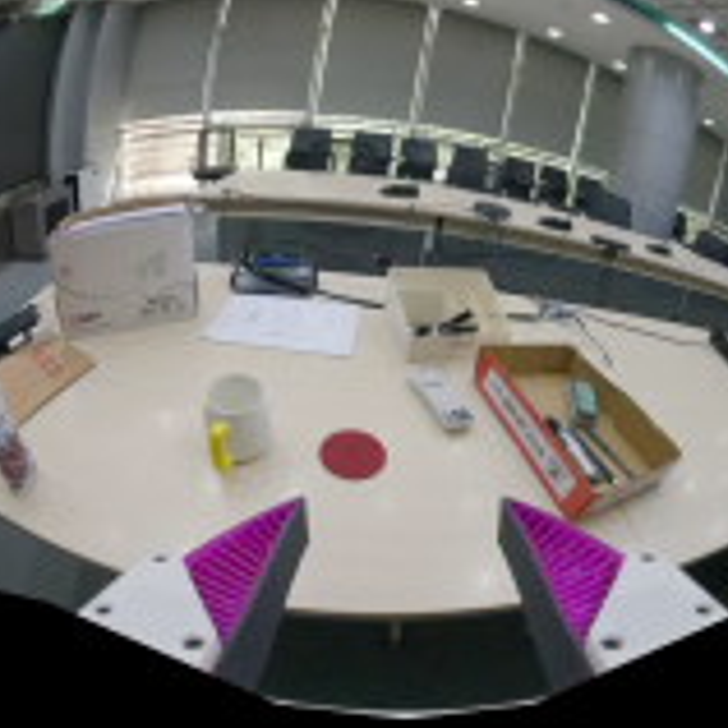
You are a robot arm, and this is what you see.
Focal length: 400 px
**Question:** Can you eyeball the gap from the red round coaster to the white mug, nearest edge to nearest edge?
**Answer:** ~7 centimeters

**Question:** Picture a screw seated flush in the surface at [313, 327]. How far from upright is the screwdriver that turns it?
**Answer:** ~1°

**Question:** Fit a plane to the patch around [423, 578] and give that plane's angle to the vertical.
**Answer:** ~90°

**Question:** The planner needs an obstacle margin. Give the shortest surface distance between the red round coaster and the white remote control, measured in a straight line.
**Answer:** ~10 centimeters

